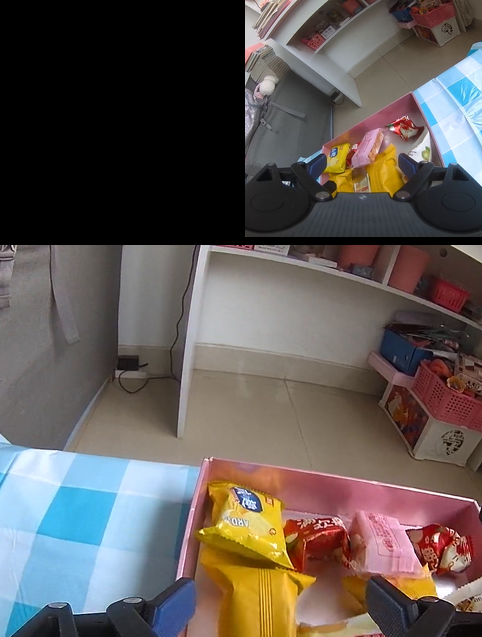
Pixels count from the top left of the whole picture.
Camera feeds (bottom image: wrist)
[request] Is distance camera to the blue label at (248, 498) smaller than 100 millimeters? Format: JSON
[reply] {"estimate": false}
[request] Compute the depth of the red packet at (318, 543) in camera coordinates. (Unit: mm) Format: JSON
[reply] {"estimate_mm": 222}
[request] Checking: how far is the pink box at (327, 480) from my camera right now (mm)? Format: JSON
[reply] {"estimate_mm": 263}
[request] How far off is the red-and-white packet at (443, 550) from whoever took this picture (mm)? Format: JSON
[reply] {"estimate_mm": 232}
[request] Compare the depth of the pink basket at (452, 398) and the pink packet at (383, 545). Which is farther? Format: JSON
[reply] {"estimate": "pink basket"}
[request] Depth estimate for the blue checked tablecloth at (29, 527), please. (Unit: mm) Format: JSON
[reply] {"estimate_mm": 226}
